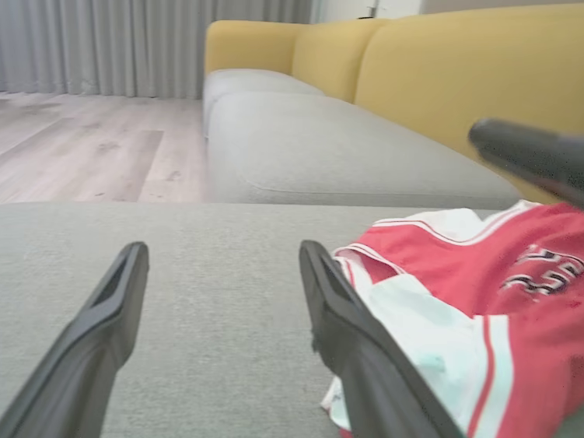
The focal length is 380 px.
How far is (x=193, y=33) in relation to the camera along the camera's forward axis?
327.9 centimetres

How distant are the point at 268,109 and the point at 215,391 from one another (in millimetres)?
1036

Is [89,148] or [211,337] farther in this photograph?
[89,148]

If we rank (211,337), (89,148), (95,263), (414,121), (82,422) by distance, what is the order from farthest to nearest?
(89,148) > (414,121) > (95,263) > (211,337) > (82,422)

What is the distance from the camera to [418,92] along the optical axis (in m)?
1.212

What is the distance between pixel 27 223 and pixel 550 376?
1.438 ft

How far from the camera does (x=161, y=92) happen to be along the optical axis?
11.206 feet

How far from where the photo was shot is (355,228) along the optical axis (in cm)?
41.6

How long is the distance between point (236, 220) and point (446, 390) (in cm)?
25.6

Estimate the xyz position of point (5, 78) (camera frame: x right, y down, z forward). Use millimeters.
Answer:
(-2584, -1289, 3024)

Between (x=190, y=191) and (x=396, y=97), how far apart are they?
0.797 metres

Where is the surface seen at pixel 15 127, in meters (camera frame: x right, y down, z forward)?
(-1.650, -0.555, 2.016)

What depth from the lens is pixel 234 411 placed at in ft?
0.645

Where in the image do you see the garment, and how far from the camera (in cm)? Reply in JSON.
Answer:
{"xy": [542, 302], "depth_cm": 26.9}

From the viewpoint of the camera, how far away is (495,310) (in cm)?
26.8

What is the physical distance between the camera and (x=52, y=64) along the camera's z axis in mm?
3085

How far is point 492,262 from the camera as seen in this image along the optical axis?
297mm

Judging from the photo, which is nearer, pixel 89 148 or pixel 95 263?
pixel 95 263
